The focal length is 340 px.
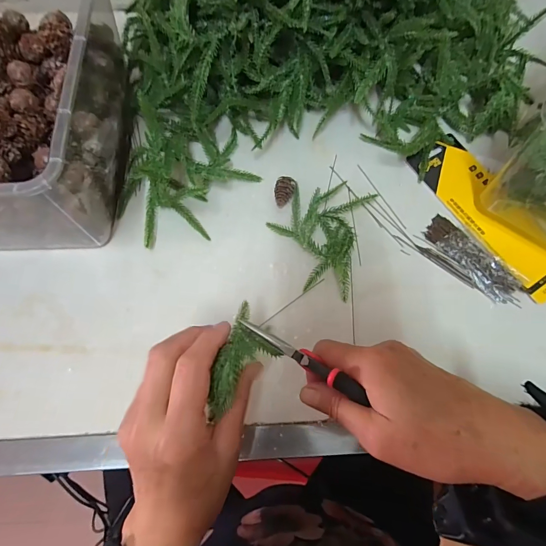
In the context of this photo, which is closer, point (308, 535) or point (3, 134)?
point (3, 134)

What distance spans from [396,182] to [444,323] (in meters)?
0.176

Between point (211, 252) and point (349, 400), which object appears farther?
point (211, 252)

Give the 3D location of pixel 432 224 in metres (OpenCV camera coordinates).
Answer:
(0.185, -0.056, 0.396)

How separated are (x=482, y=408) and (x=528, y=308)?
237mm

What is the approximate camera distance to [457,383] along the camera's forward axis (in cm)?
20.5

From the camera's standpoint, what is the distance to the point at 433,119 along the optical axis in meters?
0.411

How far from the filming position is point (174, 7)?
34.7 cm

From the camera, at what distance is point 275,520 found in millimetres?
361

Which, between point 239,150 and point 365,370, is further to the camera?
point 239,150

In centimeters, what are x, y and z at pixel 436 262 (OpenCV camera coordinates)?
(18.3, -1.2, 38.3)

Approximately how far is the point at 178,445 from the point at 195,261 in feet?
0.709

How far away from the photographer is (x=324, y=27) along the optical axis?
378 millimetres

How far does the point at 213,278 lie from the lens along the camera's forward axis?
37.3cm

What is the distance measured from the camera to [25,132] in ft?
1.025

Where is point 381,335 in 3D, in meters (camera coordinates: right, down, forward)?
(0.113, 0.065, 0.356)

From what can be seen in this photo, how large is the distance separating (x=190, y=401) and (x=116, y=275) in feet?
0.693

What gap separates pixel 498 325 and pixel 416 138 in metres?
0.225

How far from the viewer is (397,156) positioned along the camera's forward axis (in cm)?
43.0

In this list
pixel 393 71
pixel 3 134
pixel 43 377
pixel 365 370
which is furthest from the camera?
pixel 393 71

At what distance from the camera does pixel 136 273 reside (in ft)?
1.198

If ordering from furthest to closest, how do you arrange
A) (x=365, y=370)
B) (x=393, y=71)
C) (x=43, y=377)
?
(x=393, y=71) > (x=43, y=377) > (x=365, y=370)

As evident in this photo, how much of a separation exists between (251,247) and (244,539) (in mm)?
300
